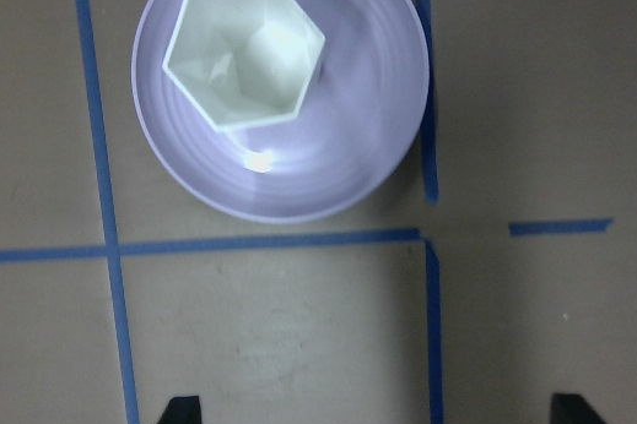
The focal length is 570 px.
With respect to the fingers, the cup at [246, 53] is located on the left.
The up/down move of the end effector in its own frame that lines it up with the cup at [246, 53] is 13.4 centimetres up.
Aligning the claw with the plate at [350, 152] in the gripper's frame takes 0.1 centimetres left and 6.3 centimetres up.
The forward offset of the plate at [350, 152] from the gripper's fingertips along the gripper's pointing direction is 25.7 centimetres.
